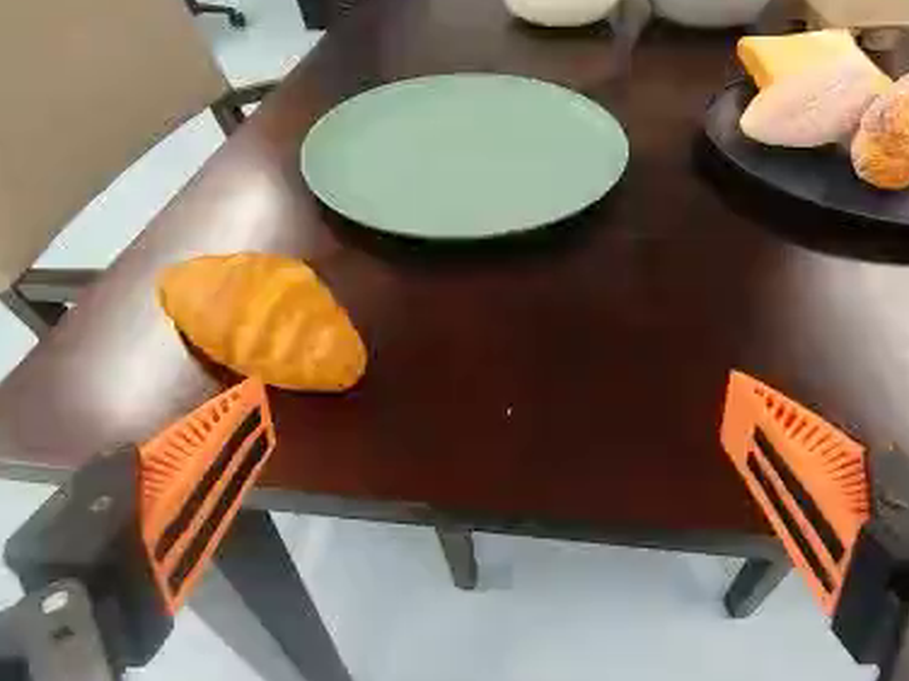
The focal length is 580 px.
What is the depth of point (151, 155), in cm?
189.6
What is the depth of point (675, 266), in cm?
37.2
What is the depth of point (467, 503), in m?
0.252
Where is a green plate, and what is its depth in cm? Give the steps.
Location: (443, 158)
Opposite edges: (300, 156), (627, 156)
Span in the image = 627 - 300 = 327 px
Actual span ≈ 25.5 cm
Distance = focal length × actual span / span in the image = 580 × 25.5 / 327 = 45.2 cm
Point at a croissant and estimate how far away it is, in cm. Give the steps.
Location: (257, 310)
Opposite edges: (175, 322), (349, 322)
Span in the image = 349 - 175 = 174 px
Actual span ≈ 9.2 cm
Distance = focal length × actual span / span in the image = 580 × 9.2 / 174 = 30.7 cm
